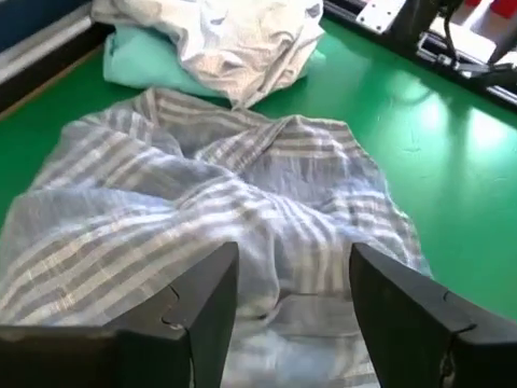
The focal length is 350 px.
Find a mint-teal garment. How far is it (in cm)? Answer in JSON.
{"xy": [147, 65], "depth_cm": 43.1}
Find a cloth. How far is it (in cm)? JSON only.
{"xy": [292, 274], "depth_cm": 28.9}
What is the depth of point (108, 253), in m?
0.244
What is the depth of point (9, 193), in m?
0.360
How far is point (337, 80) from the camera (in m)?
0.530
